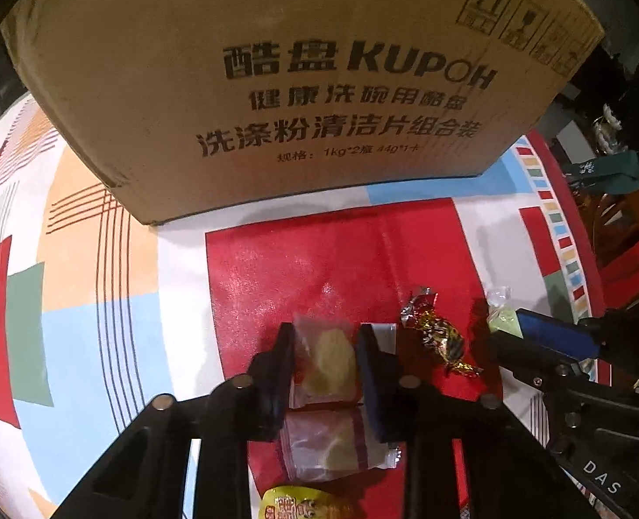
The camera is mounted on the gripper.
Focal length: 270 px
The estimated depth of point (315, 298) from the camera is 0.138 m.
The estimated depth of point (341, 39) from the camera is 0.060 m.
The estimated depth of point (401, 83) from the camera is 0.081 m.
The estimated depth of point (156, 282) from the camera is 0.131 m.
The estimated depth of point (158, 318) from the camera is 0.125 m.
